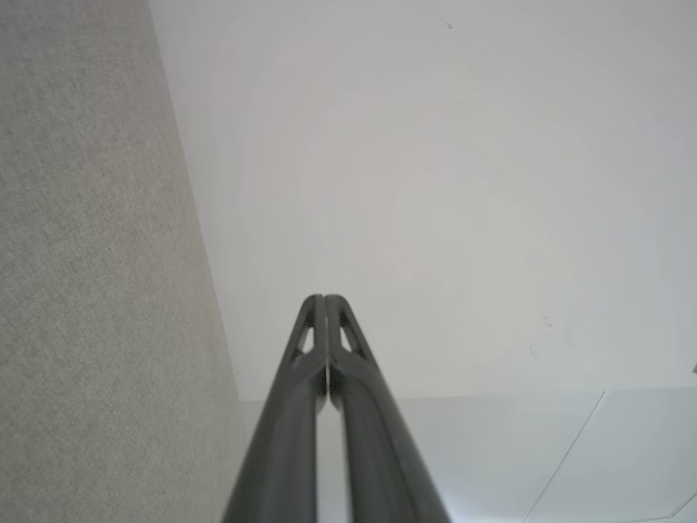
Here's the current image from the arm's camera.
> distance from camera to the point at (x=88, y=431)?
About 8.0 in from the camera.
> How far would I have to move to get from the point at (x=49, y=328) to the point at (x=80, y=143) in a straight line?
~4.3 in
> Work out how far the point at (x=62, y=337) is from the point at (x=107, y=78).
~6.9 in
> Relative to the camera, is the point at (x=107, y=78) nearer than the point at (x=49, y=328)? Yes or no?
no
